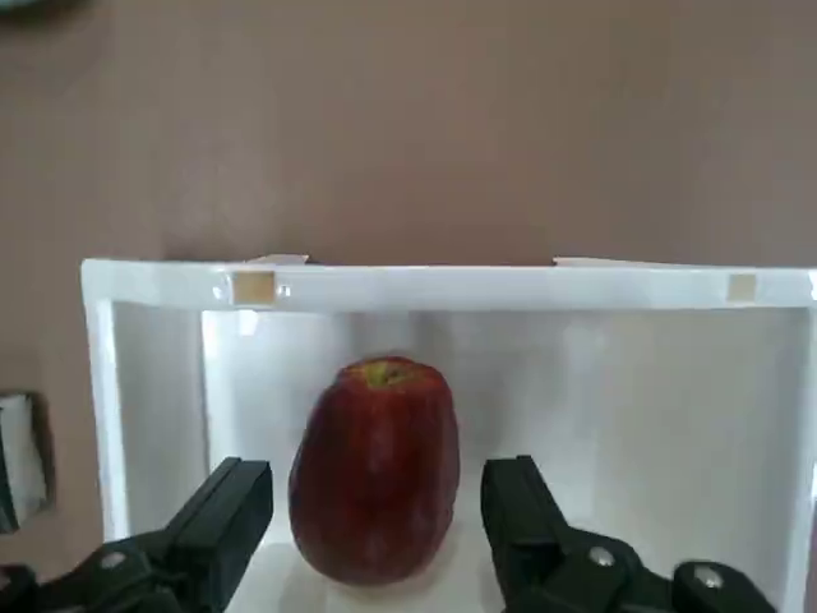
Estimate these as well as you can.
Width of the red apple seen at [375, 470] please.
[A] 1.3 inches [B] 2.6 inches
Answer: B
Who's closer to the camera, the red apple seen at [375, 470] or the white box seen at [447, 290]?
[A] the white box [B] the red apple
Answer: A
